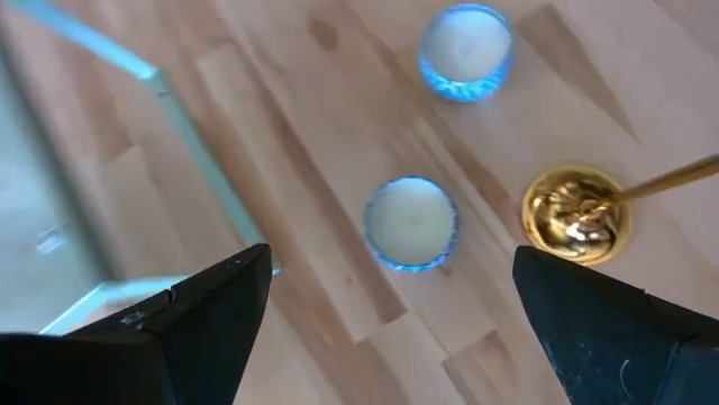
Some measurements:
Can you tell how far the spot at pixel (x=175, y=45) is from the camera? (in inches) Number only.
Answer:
13.3
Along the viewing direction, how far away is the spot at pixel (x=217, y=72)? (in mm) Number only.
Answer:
322
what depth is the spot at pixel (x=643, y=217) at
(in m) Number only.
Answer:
0.232
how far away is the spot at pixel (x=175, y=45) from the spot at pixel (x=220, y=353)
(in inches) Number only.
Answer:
13.7
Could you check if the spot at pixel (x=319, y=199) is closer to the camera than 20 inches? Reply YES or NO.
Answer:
YES
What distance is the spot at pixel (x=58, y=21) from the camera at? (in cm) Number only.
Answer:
25.7
